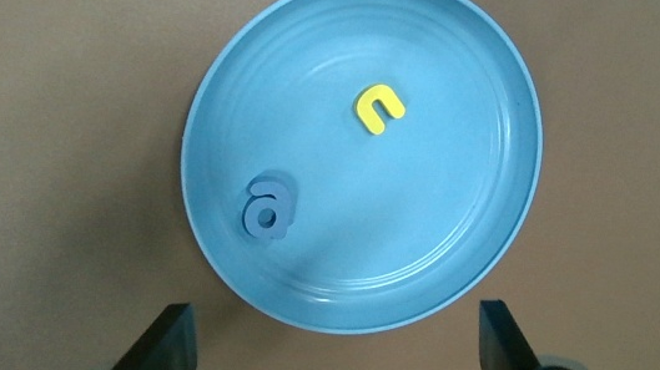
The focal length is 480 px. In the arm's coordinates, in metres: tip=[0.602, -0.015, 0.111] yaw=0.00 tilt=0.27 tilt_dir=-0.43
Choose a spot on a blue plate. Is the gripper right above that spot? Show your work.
Blue plate: pixel (444, 207)
Spot straight below the gripper: (300, 198)
Offset right in the picture ~ 0.086 m
Offset up in the picture ~ -0.015 m
Picture right, in the arm's axes = (cos(yaw), sin(yaw)) = (cos(0.00), sin(0.00)) = (1.000, 0.000)
Picture up, in the arm's axes = (-sin(yaw), cos(yaw)) = (0.000, 1.000)
Move = offset right * picture right + offset up * picture up = 0.086 * (1.000, 0.000) + (-0.015) * (0.000, 1.000) = (0.086, -0.015) m
Target = tip + move = (0.602, -0.015) + (0.086, -0.015) = (0.688, -0.030) m
Distance to move = sqrt(0.086**2 + (-0.015)**2) = 0.087 m
Lined up (within 0.02 m)? 0.087 >= 0.02, so no
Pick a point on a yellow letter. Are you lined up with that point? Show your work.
Yellow letter: pixel (367, 105)
Spot straight below the gripper: (300, 198)
Offset right in the picture ~ 0.037 m
Offset up in the picture ~ 0.052 m
Picture right, in the arm's axes = (cos(yaw), sin(yaw)) = (cos(0.00), sin(0.00)) = (1.000, 0.000)
Picture up, in the arm's axes = (-sin(yaw), cos(yaw)) = (0.000, 1.000)
Move = offset right * picture right + offset up * picture up = 0.037 * (1.000, 0.000) + 0.052 * (0.000, 1.000) = (0.037, 0.052) m
Target = tip + move = (0.602, -0.015) + (0.037, 0.052) = (0.639, 0.037) m
Distance to move = sqrt(0.037**2 + 0.052**2) = 0.064 m
Lined up (within 0.02 m)? 0.064 >= 0.02, so no
